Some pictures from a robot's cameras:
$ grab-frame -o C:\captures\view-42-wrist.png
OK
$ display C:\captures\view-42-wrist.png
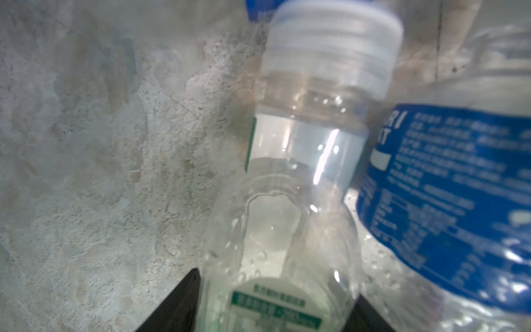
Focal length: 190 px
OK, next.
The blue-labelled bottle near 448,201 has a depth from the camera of 5.0cm.
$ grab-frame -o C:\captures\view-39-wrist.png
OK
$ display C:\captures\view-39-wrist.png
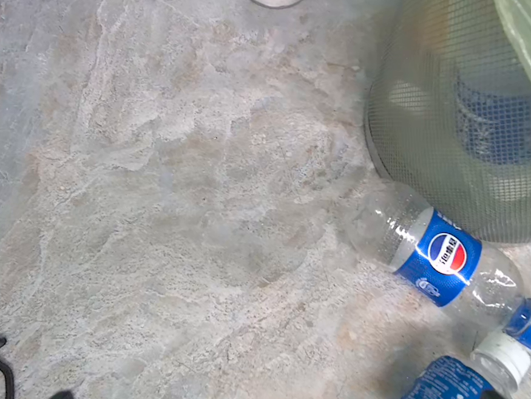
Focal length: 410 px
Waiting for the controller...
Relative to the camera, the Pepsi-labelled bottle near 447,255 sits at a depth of 29.0cm.
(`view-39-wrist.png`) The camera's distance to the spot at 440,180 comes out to 30.0cm.
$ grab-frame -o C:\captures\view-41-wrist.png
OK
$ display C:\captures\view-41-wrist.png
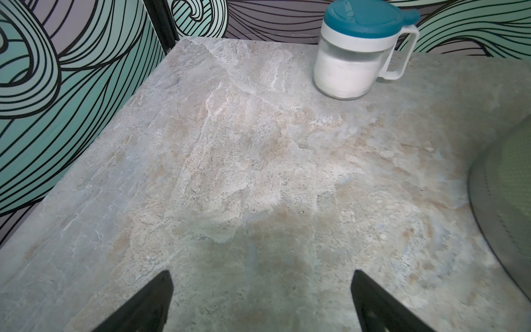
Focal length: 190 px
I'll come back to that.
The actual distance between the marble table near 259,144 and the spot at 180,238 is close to 12.1cm.
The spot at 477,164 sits 18.5cm from the camera.
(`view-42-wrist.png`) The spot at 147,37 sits 9.0cm from the camera.
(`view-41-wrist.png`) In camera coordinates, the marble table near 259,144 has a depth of 21.7cm.
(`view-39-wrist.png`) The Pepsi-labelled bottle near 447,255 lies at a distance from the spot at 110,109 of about 31.2cm.
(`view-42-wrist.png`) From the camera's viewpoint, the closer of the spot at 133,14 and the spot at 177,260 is the spot at 133,14.
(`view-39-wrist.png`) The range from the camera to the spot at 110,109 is 38.3cm.
